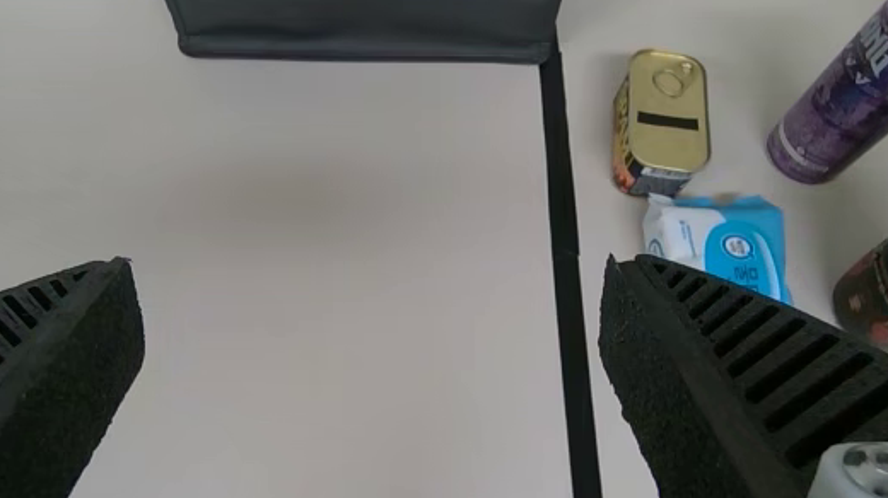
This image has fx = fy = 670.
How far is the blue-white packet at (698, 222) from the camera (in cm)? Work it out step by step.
True span ≈ 8.9 cm
Edge pixels: (650, 205), (785, 254)
Span in the image = √((785 - 650)² + (254 - 205)²) = 144 px
Distance from the camera = focal length × true span / span in the image = 670 × 8.9 / 144 = 41.4 cm
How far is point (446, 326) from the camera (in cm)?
45.1
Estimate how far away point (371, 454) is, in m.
0.415
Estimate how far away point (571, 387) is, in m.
0.436
